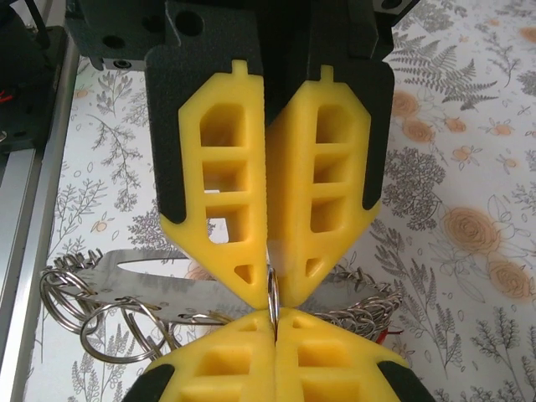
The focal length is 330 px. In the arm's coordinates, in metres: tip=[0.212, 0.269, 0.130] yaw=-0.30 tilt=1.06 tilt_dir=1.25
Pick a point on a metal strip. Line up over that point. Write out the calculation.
Metal strip: pixel (19, 345)
Spot straight below the gripper: (267, 381)
Gap right in the image ≈ -0.152 m
Gap up in the image ≈ 0.021 m
Image right, in the arm's axes = (cos(yaw), sin(yaw)) = (cos(-0.30), sin(-0.30)) = (0.955, -0.296)
Image up, in the arm's axes = (-sin(yaw), cos(yaw)) = (0.296, 0.955)
Move = gap right × image right + gap up × image up = -0.152 × (0.955, -0.296) + 0.021 × (0.296, 0.955) = (-0.139, 0.065) m
Target = tip + move = (0.212, 0.269) + (-0.139, 0.065) = (0.073, 0.334) m
Distance to move = √((-0.139)² + 0.065²) = 0.153 m
Already lined up (within 0.02 m)? 0.153 ≥ 0.02, so no
